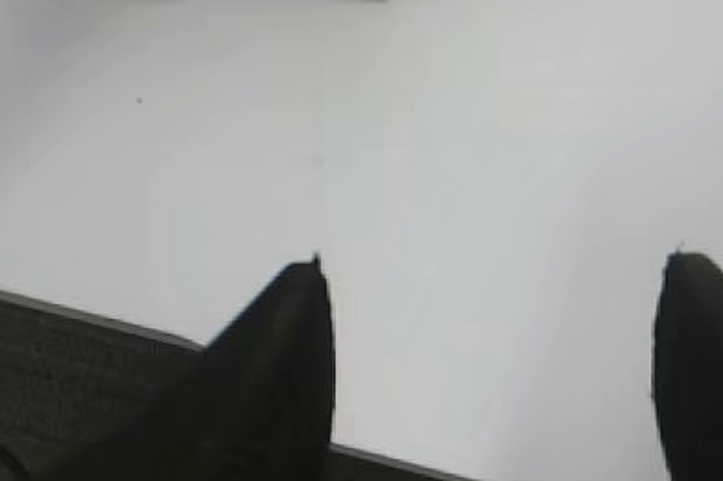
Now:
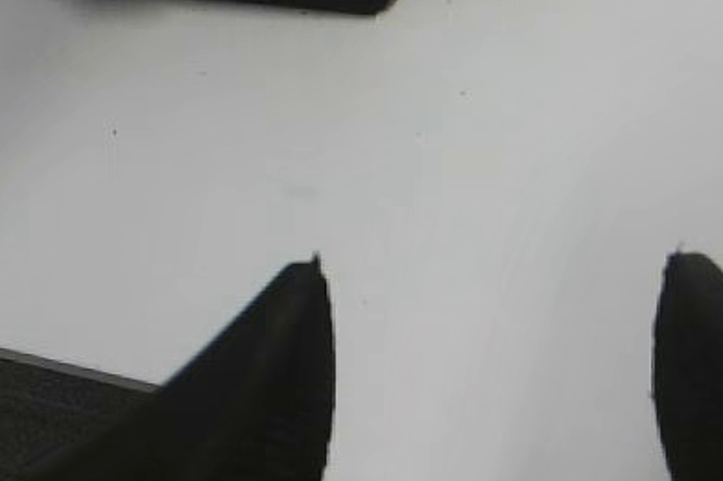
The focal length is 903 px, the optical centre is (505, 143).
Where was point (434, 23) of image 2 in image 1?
[445, 6]
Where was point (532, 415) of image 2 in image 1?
[529, 374]
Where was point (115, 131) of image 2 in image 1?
[142, 101]
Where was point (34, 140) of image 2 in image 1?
[65, 108]
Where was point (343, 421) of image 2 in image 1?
[355, 374]
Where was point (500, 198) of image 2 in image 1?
[505, 173]
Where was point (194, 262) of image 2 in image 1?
[217, 226]
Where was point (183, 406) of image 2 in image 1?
on the gripper
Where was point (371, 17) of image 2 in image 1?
out of view
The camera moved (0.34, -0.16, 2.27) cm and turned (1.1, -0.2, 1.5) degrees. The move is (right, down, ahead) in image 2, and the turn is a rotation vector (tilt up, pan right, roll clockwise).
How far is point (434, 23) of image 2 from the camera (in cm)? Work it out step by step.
Same point in image 1: (445, 6)
Lens distortion: small
With the camera's turn undone = (445, 6) rotated by (-1.1, 0.2, -1.5) degrees = (445, 25)
Disparity in x = 445 - 434 = 11 px
Pixels from centre = 445 - 505 = -60 px
Depth = (focal length * move right - pixels from centre * move ahead) / disparity = (903 * 0.34 - (-60) * 2.27) / 11 = (307.02 - (-136.2)) / 11 = 443.22 / 11 = 40.3 cm
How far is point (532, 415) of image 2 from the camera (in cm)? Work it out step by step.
Same point in image 1: (529, 374)
Lens distortion: small
With the camera's turn undone = (529, 374) rotated by (-1.1, 0.2, -1.5) degrees = (539, 392)
Disparity in y = 392 - 415 = -23 px
Pixels from centre = 392 - 143 = 249 px
Depth = (focal length * move down - pixels from centre * move ahead) / disparity = (903 * (-0.16) - 249 * 2.27) / (-23) = (-144.48 - 565.23) / (-23) = -709.71 / (-23) = 30.9 cm
